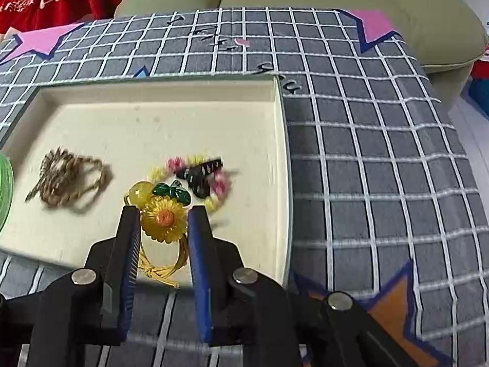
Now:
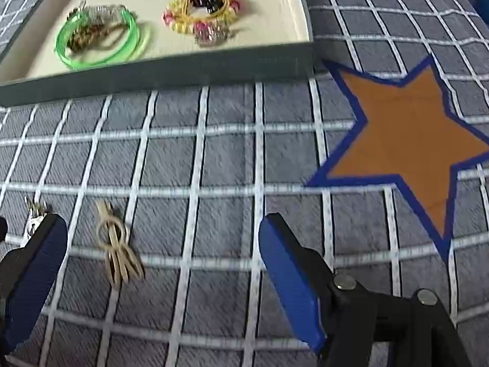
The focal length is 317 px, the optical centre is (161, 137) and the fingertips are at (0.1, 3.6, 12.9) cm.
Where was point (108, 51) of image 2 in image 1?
[80, 216]
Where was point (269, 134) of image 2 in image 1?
[223, 357]
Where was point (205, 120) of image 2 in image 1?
[167, 332]
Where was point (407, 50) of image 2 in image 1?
[388, 256]
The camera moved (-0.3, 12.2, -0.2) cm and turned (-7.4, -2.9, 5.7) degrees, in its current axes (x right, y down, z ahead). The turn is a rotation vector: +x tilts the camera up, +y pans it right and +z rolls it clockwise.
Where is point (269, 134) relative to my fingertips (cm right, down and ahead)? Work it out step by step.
Same point in image 1: (223, 357)
Lens distortion: too large to triangulate
Estimated depth ≈ 19.1 cm
Right of the camera ≈ 6.8 cm
Down from the camera ≈ -0.2 cm
From the fingertips = (right, down, depth) - fingertips = (6.8, -0.2, 19.1) - (0.1, 3.6, 12.9) = (6.7, -3.8, 6.2) cm
Between the fingers? no
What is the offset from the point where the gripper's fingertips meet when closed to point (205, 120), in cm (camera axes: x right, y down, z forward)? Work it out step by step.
Same point in image 1: (167, 332)
Lens distortion: too large to triangulate
Estimated depth ≈ 21.2 cm
Right of the camera = (x - centre x) × depth / focal length = (205 - 161) × 21.2 / 317 = 2.9 cm
Down from the camera = (y - centre y) × depth / focal length = (120 - 137) × 21.2 / 317 = -1.1 cm
From the fingertips = (right, down, depth) - fingertips = (2.9, -1.1, 21.2) - (0.1, 3.6, 12.9) = (2.8, -4.7, 8.3) cm
Between the fingers? no
